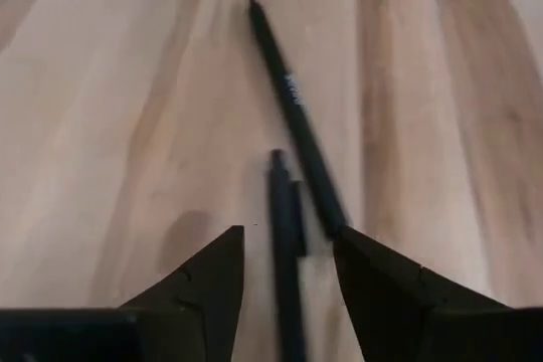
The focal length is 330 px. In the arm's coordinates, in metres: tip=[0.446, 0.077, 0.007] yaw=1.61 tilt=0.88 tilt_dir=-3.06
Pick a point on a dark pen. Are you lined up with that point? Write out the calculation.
Dark pen: pixel (330, 211)
Where the gripper would land if lowered straight down: (293, 245)
Error right in the picture ≈ 0.013 m
Error up in the picture ≈ 0.011 m
Picture right, in the arm's axes = (cos(yaw), sin(yaw)) = (cos(1.61), sin(1.61)) = (-0.039, 0.999)
Picture up, in the arm's axes = (-sin(yaw), cos(yaw)) = (-0.999, -0.039)
Move = error right · picture right + error up · picture up = 0.013 · (-0.039, 0.999) + 0.011 · (-0.999, -0.039) = (-0.011, 0.013) m
New position = tip + move = (0.446, 0.077) + (-0.011, 0.013) = (0.435, 0.090) m
Distance to move = √((-0.011)² + 0.013²) = 0.017 m
Lined up (within 0.02 m)? 0.017 < 0.02, so yes
